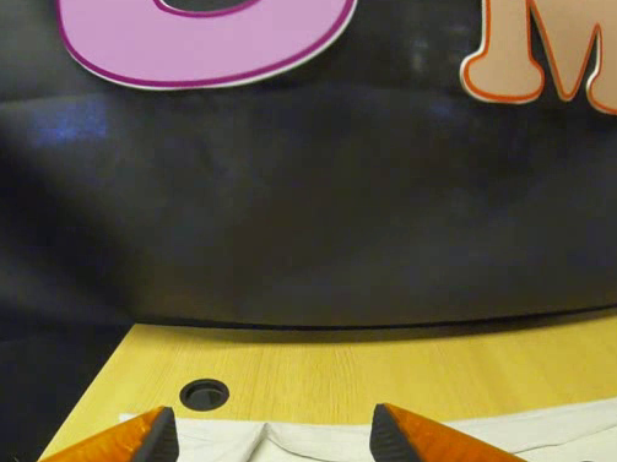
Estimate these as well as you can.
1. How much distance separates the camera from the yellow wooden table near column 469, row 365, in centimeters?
31 centimeters
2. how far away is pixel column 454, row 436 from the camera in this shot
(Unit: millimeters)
105 millimeters
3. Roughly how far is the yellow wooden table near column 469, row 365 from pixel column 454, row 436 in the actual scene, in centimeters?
24 centimeters
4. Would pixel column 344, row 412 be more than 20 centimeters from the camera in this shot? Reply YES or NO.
YES
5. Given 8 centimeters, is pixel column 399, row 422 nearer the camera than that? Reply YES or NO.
NO
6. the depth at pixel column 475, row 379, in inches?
12 inches
